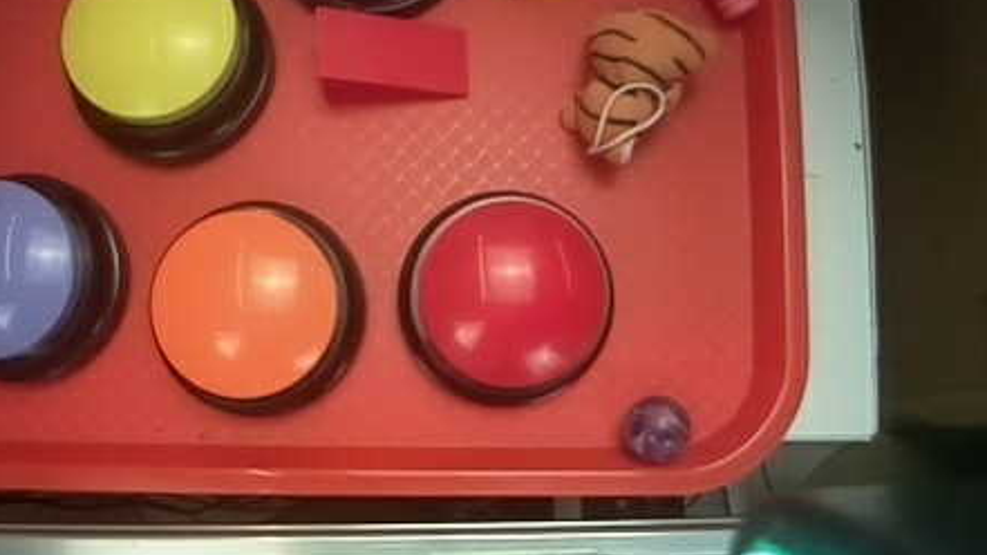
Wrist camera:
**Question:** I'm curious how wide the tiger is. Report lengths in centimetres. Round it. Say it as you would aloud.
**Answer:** six centimetres

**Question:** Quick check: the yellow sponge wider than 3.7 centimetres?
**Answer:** not visible

